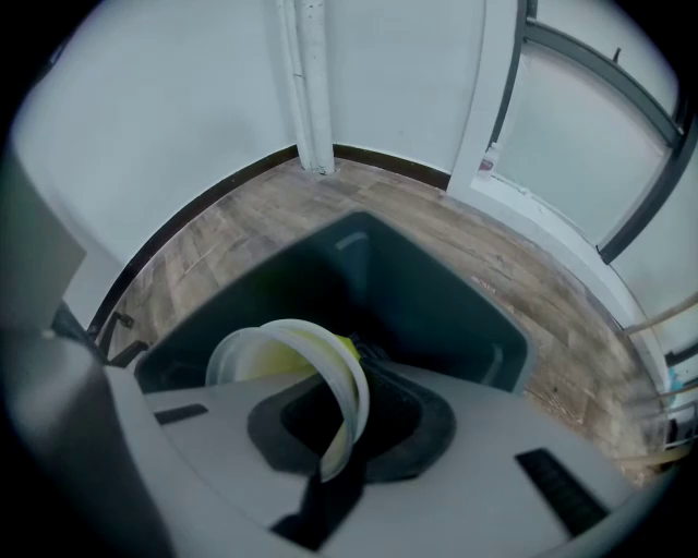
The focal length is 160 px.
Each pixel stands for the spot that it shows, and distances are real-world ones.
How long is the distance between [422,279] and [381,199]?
59.7cm

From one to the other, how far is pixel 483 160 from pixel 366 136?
580 mm

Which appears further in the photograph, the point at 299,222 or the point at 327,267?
the point at 299,222

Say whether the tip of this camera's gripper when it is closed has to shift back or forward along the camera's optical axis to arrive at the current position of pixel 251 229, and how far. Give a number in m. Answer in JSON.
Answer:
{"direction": "forward", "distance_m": 0.464}

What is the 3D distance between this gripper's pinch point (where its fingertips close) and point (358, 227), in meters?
0.105

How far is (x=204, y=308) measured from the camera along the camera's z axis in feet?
0.301

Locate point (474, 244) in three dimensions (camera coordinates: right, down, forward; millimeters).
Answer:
(410, -108, 483)

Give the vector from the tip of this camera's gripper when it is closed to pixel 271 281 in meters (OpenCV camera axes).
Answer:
(-0.058, -0.049, 0.013)

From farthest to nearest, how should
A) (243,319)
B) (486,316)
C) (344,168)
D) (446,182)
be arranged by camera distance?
(344,168) → (446,182) → (243,319) → (486,316)

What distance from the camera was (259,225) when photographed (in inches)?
22.93

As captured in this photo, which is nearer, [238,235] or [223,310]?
[223,310]

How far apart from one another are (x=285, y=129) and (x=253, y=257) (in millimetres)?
970

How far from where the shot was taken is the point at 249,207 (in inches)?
26.13

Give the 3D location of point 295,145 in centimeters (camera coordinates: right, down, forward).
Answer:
(-41.4, -91.0, 92.8)

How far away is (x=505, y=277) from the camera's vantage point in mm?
408

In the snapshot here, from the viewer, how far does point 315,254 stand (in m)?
0.135

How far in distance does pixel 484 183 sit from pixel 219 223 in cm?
124.4

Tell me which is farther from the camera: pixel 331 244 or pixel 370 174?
pixel 370 174

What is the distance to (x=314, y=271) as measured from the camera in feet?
0.474

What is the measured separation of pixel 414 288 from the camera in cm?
13.6

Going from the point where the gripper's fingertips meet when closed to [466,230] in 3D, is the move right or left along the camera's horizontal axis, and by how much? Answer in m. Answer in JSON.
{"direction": "right", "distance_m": 0.414}

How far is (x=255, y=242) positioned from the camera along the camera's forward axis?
0.527 m

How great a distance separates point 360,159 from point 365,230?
3.044 ft

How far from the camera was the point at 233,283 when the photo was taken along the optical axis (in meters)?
0.099

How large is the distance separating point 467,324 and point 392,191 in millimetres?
697

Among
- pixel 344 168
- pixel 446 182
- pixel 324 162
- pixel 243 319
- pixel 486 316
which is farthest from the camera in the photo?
pixel 344 168

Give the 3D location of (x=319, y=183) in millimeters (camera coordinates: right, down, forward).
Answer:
(-174, -453, 731)
